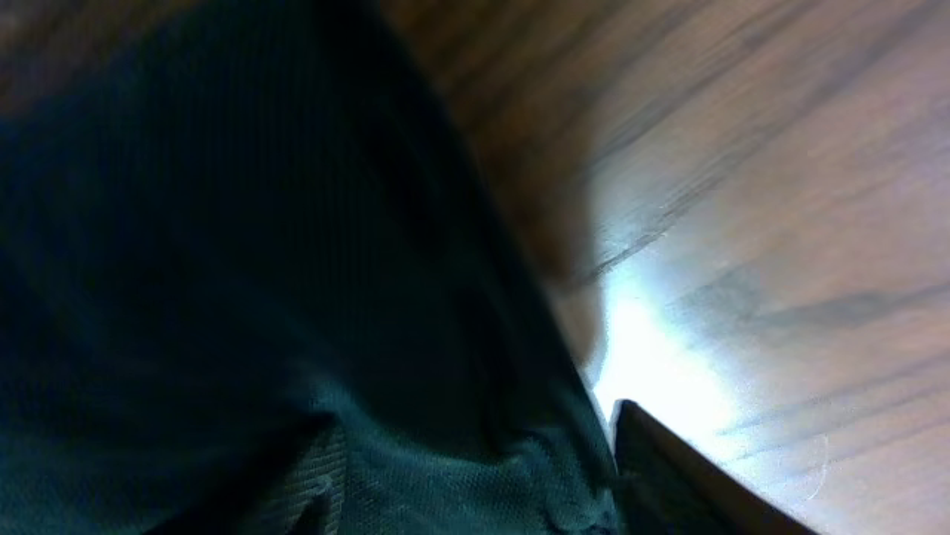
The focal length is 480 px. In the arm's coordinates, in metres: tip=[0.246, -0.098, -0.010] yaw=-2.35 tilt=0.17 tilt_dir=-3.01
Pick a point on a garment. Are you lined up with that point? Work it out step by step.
Garment: pixel (275, 317)
Where the gripper would land: (468, 437)
Offset right in the image ≈ -0.031 m
Offset up in the image ≈ 0.031 m
Image right, in the arm's axes = (cos(yaw), sin(yaw)) = (cos(-2.35), sin(-2.35)) = (-0.703, -0.711)
Image up, in the arm's axes = (-sin(yaw), cos(yaw)) = (0.711, -0.703)
Move = offset right × image right + offset up × image up = -0.031 × (-0.703, -0.711) + 0.031 × (0.711, -0.703) = (0.044, 0.000) m
Target = tip + move = (0.246, -0.098) + (0.044, 0.000) = (0.290, -0.098) m
Length of the move = √(0.044² + 0.000²) = 0.044 m
Lined up (within 0.02 m)? 0.044 ≥ 0.02, so no
